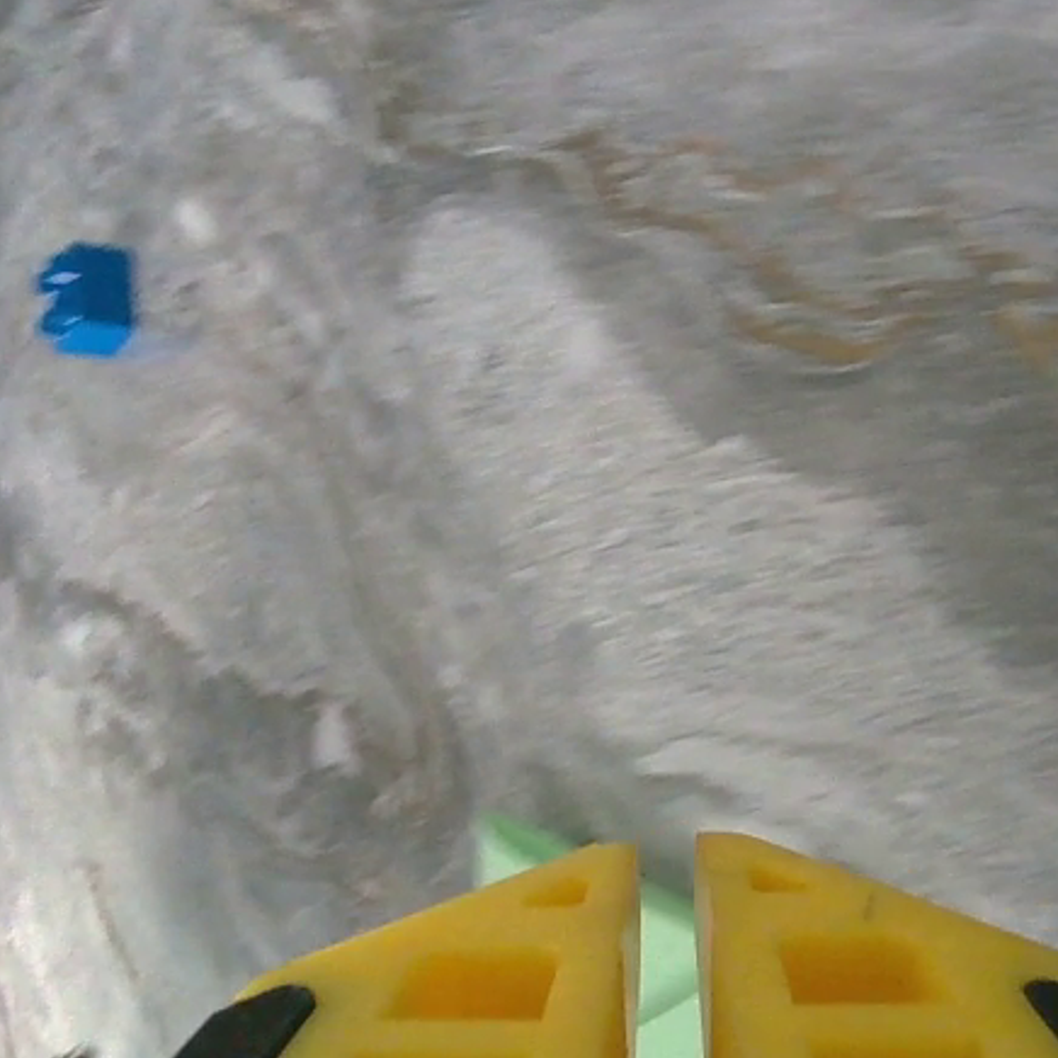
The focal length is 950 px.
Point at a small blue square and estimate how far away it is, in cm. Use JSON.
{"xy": [88, 299], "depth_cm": 33.4}
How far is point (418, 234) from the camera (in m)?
0.211
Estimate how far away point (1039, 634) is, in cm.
11.4
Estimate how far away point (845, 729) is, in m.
0.134
